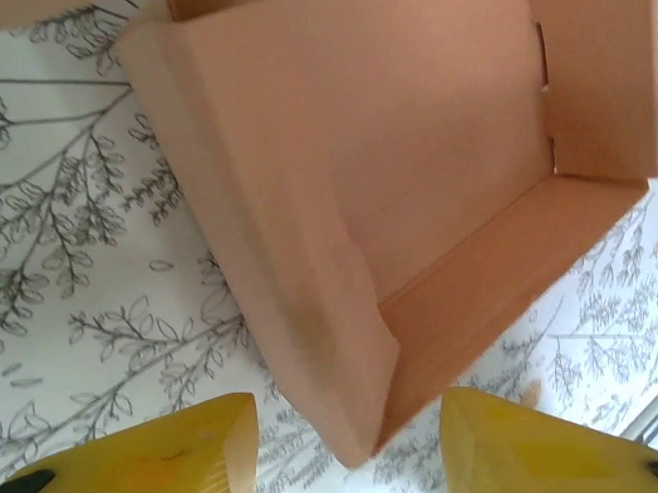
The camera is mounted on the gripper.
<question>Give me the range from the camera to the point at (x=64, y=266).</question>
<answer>4.3 in.</answer>
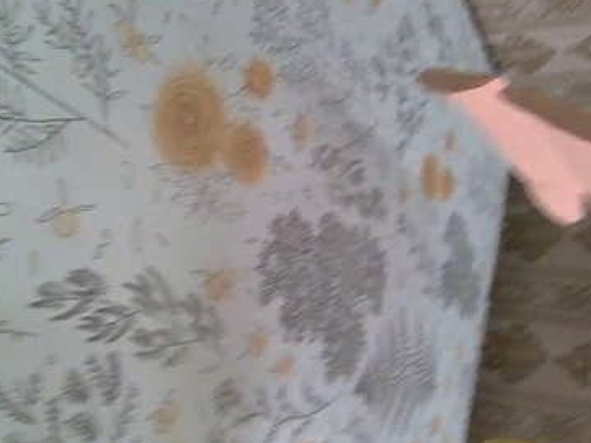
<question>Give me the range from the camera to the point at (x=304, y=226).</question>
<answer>14.4 in.</answer>
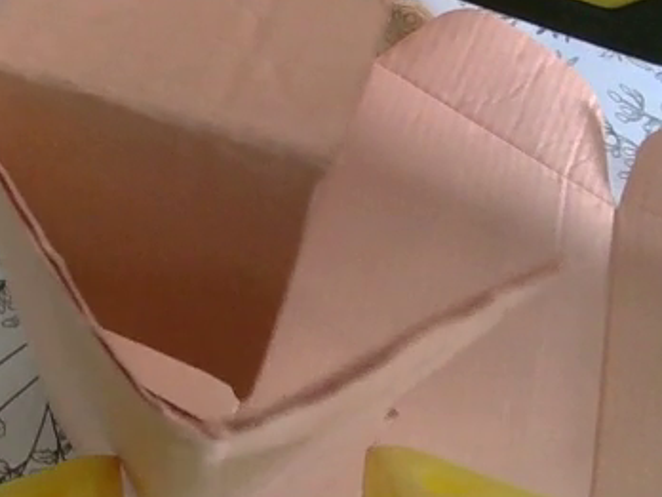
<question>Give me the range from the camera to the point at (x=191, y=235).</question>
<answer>3.2 in.</answer>
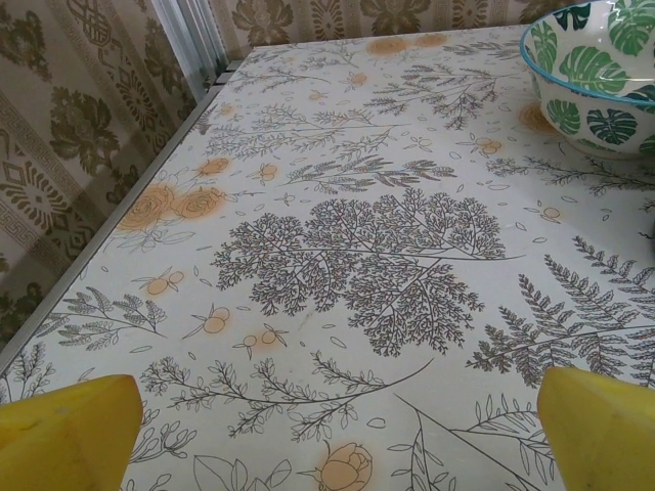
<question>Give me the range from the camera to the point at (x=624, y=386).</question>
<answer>3.1 in.</answer>
